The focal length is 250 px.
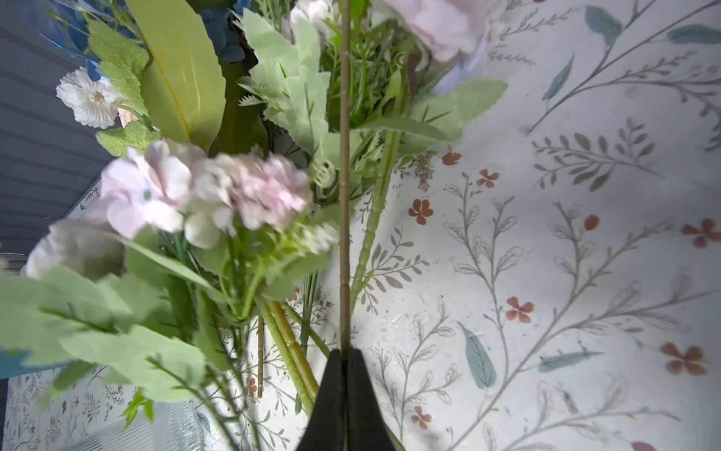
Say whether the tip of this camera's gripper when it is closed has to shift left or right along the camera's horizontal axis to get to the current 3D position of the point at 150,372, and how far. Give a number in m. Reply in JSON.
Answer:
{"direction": "left", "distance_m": 0.102}

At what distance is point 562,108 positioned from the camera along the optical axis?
14.9 centimetres

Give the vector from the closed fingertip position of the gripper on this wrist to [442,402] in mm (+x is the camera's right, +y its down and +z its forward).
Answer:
(60, 55, 61)

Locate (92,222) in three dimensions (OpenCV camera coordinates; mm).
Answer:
(-128, 2, 127)

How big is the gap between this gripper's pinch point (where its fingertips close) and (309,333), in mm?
108

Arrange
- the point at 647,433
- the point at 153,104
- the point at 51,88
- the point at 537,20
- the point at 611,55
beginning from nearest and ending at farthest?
the point at 647,433 < the point at 611,55 < the point at 537,20 < the point at 153,104 < the point at 51,88

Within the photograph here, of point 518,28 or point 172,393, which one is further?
point 518,28

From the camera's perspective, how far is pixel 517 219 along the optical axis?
0.15 m

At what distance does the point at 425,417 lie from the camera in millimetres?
158

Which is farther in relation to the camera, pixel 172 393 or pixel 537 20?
pixel 537 20

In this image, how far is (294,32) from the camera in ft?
0.41

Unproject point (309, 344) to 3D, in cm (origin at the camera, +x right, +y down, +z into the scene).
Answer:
(-3.0, 9.5, 20.5)

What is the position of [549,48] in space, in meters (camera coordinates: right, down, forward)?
(0.126, -0.099, 0.157)

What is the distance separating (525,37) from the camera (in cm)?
16.4

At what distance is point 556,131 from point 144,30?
0.28 m

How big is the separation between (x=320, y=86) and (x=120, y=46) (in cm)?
16.7

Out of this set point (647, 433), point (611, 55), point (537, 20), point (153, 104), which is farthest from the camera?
point (153, 104)

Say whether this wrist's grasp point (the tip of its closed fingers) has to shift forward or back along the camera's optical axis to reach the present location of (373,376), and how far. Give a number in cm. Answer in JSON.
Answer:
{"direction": "back", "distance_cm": 1.7}

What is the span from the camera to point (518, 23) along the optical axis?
16.8 centimetres

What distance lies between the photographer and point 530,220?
14.8 centimetres

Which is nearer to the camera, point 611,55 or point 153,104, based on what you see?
point 611,55

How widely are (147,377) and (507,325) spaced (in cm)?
19.9

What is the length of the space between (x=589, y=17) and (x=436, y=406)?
23.8 cm

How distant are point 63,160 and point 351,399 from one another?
26.25 inches

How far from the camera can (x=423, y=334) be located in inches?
6.55

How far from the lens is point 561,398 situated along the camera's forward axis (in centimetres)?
13.0

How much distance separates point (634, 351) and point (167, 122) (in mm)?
312
